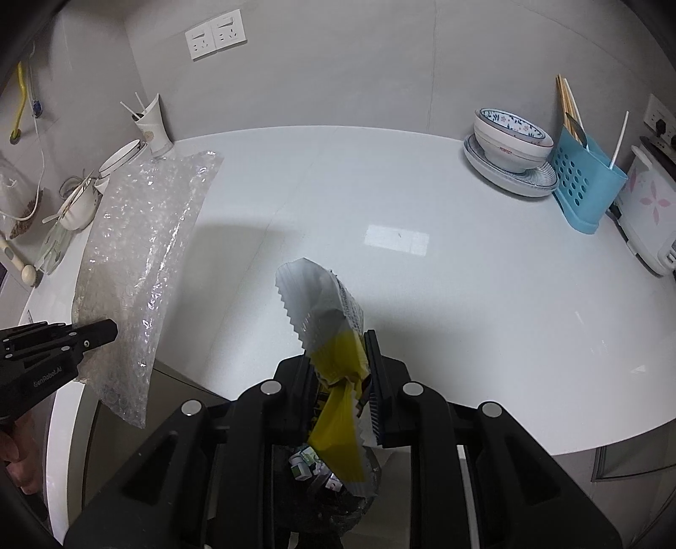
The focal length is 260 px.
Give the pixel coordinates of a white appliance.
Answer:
(647,212)

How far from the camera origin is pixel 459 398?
18.4 cm

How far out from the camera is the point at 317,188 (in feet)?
1.099

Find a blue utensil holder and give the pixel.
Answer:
(584, 186)

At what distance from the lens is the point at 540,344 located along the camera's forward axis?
197 mm

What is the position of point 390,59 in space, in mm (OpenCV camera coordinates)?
(67, -306, 270)

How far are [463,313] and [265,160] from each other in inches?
14.62

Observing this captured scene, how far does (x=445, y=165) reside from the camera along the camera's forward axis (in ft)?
1.160

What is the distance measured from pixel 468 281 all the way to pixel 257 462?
248mm

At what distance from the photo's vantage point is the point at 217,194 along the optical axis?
1.152 feet

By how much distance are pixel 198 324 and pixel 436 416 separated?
24.7 cm

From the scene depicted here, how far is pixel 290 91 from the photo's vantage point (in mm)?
342

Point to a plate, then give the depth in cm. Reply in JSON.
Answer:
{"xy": [501, 176], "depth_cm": 27.9}

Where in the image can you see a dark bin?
[333,498]

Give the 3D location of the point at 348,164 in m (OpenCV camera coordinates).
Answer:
(0.007, -0.166, 0.363)

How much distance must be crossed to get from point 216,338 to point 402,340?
17.5cm

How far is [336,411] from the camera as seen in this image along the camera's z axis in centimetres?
7.3

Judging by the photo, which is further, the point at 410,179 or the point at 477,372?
the point at 410,179

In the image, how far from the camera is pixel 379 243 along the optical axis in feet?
0.905

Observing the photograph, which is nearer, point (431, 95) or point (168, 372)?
point (168, 372)

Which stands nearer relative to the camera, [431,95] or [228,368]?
[228,368]
